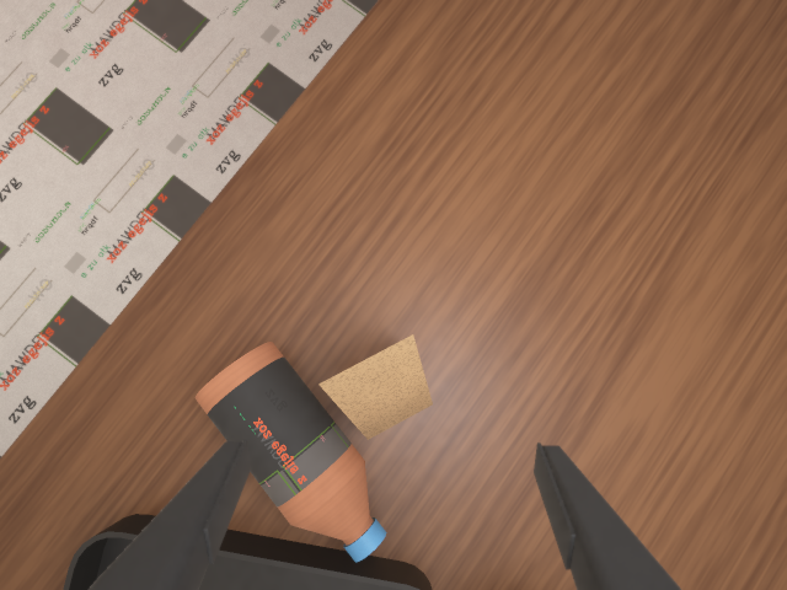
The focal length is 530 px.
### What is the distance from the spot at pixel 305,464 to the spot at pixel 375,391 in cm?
7

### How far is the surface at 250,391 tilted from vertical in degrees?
79

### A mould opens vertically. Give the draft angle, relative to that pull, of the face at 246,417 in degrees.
79

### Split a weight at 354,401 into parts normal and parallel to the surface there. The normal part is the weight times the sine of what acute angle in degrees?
22

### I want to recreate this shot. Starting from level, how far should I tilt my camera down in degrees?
82

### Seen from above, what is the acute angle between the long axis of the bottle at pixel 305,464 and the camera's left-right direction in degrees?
51

